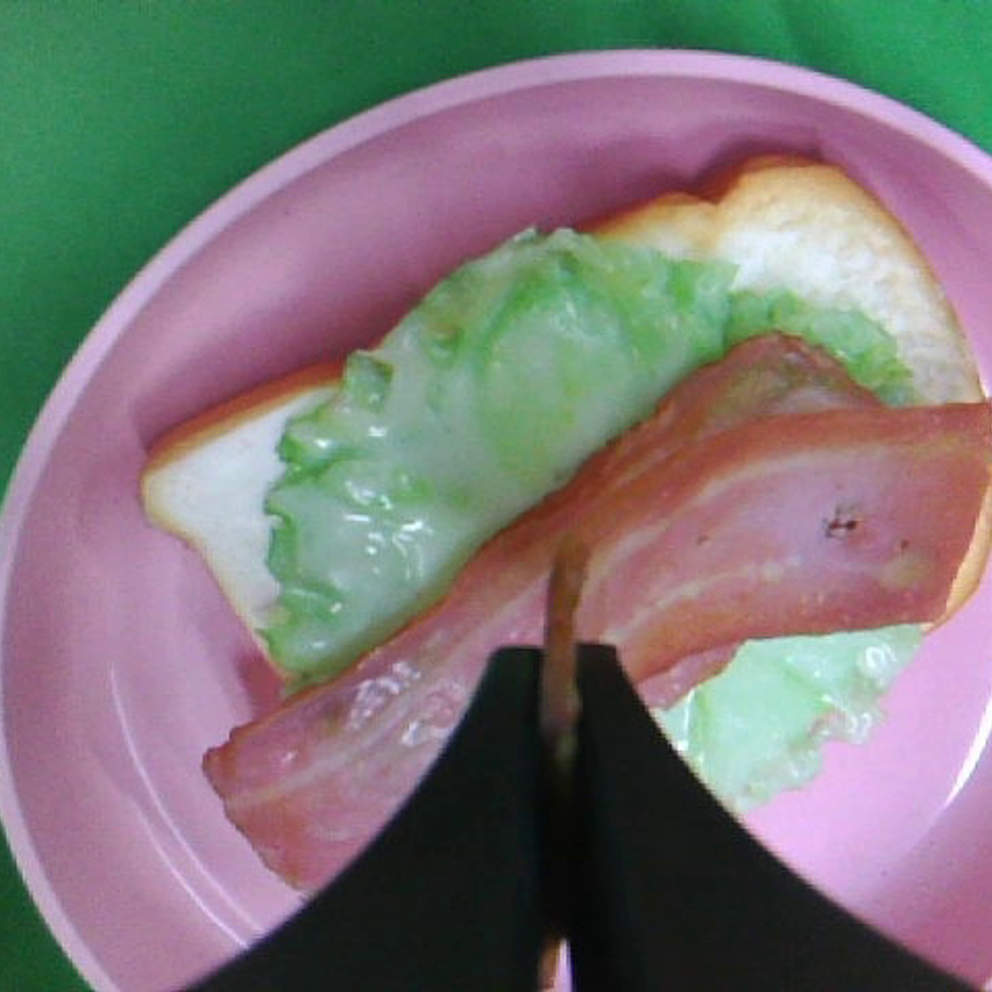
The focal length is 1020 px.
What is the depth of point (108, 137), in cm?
17.2
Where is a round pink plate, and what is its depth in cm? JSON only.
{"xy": [955, 827], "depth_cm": 21.7}
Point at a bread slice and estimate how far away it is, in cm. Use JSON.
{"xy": [794, 226], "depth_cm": 16.7}
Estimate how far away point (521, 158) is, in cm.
16.2
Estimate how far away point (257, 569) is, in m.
0.17
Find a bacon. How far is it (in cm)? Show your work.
Location: (778, 505)
Endpoints: (207, 754), (990, 415)
Size in pixels = √((990 - 207)² + (754 - 415)²) = 853 px
Actual size ≈ 14.3 cm
Depth = focal length × actual size / size in pixels = 1020 × 14.3 / 853 = 17.1 cm
